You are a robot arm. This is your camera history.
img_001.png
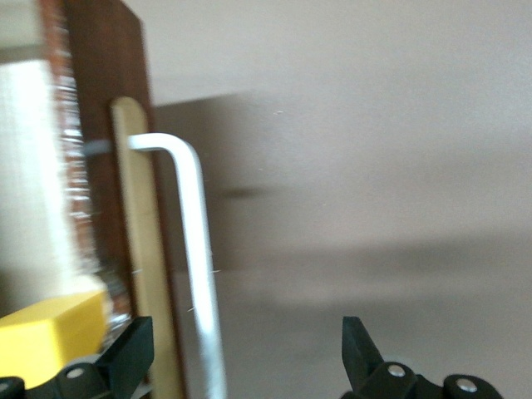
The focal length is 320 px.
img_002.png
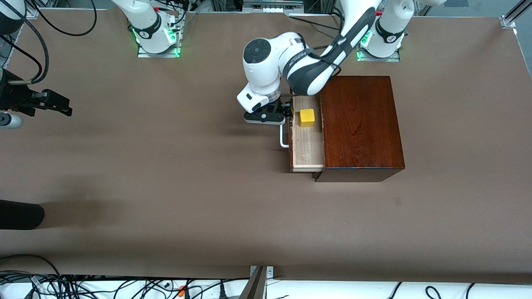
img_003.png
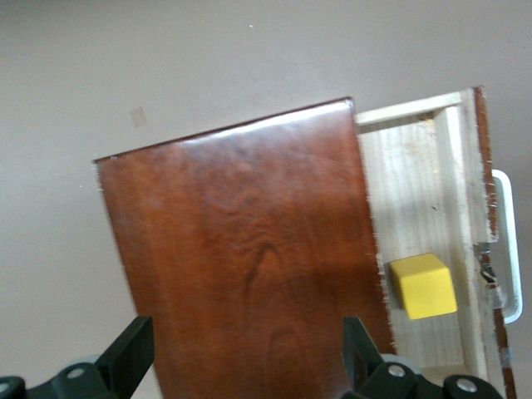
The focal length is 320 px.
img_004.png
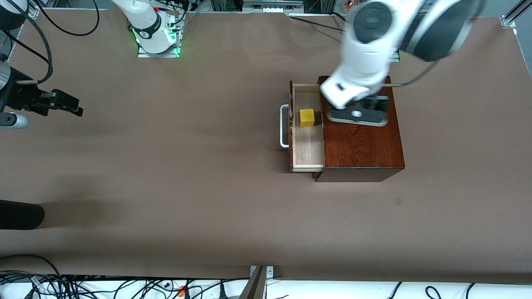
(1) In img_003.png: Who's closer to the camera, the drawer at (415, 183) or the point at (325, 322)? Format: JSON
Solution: {"result": "point at (325, 322)"}
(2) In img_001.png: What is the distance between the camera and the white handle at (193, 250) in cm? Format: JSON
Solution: {"result_cm": 17.5}
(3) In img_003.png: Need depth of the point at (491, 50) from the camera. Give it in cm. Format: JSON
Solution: {"result_cm": 42.1}
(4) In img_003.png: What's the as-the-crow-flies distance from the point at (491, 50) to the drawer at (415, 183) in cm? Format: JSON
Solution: {"result_cm": 22.1}
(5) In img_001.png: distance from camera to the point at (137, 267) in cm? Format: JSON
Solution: {"result_cm": 16.5}
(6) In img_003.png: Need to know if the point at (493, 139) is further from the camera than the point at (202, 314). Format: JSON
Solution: {"result": true}
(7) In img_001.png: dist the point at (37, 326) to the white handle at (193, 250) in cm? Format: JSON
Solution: {"result_cm": 8.1}
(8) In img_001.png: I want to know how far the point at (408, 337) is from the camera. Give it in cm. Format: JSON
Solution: {"result_cm": 30.1}
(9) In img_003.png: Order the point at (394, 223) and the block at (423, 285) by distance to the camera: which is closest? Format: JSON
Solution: {"result": "block at (423, 285)"}
